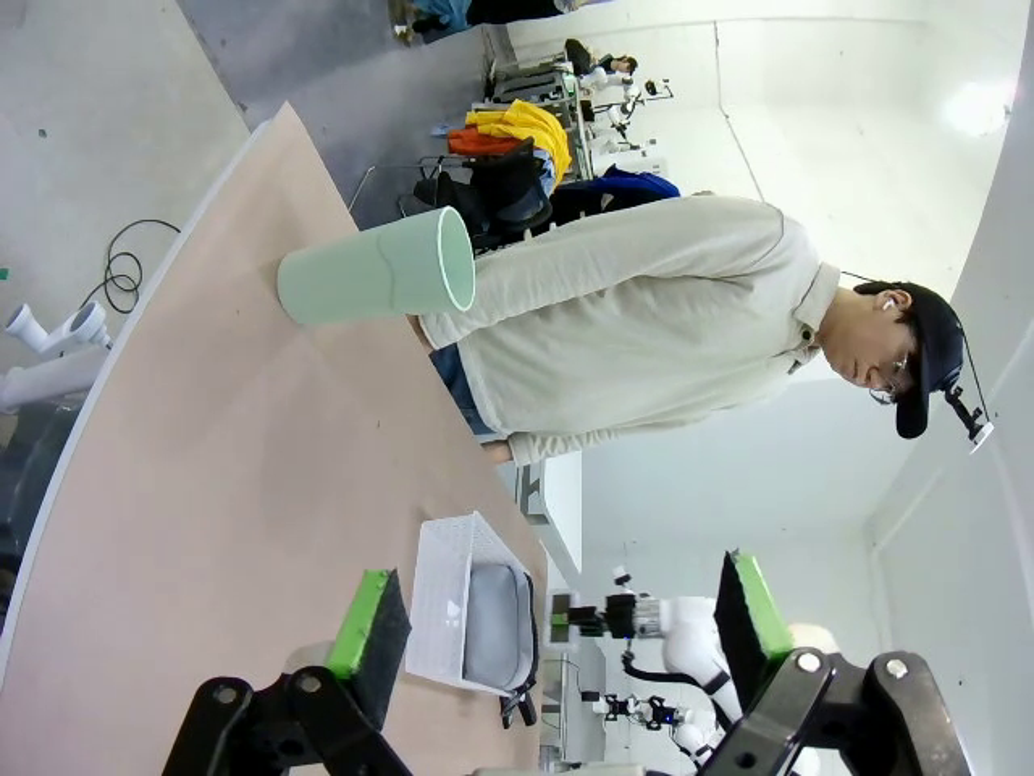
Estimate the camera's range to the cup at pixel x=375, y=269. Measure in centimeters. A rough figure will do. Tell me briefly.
That's 44 centimeters.
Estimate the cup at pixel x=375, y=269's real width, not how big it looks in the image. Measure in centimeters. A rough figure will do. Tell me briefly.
I'd say 7 centimeters.
